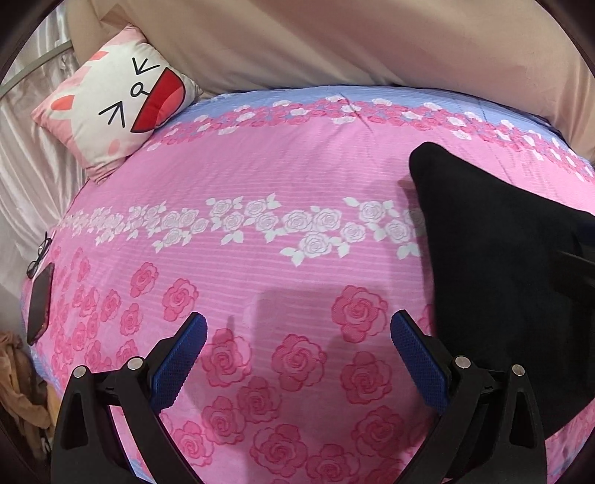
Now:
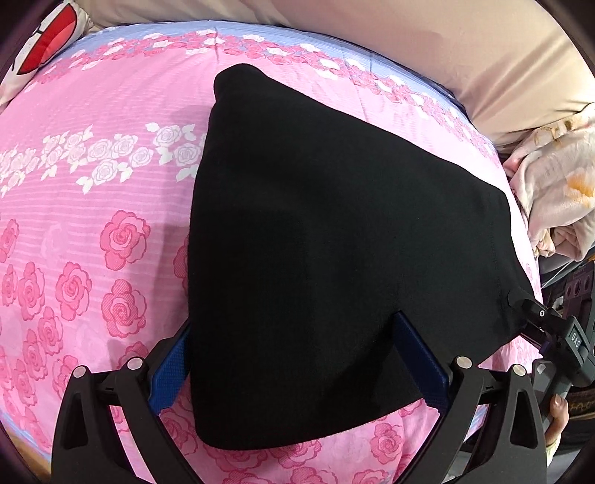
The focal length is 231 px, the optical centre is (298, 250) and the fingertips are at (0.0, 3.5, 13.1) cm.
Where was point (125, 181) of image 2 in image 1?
[345, 256]
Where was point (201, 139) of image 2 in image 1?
[405, 216]
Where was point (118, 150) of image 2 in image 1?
[323, 223]
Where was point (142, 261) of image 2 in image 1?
[384, 334]
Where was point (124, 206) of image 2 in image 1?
[352, 281]
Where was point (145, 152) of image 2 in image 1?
[355, 227]
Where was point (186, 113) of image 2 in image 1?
[378, 188]
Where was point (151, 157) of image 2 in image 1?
[364, 233]
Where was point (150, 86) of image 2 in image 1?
[321, 157]
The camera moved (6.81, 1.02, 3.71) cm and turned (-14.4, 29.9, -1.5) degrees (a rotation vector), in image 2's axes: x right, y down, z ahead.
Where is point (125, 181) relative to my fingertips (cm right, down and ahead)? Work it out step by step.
Same point in image 1: (345, 256)
Lens distortion: too large to triangulate
Estimated depth ≈ 12.2 cm
Right of the camera ≈ -12.1 cm
Down from the camera ≈ -4.8 cm
Offset = (right, down, depth) - fingertips = (-12.1, -4.8, 12.2) - (0.0, 3.5, 13.1) = (-12.1, -8.3, -0.9) cm
Would closing now pinch that exact spot? no
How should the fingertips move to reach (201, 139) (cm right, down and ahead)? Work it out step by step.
Same point in image 1: (405, 216)
Lens distortion: too large to triangulate
Estimated depth ≈ 15.4 cm
Right of the camera ≈ -7.6 cm
Down from the camera ≈ -8.6 cm
Offset = (right, down, depth) - fingertips = (-7.6, -8.6, 15.4) - (0.0, 3.5, 13.1) = (-7.6, -12.1, 2.3) cm
Would closing now pinch that exact spot? no
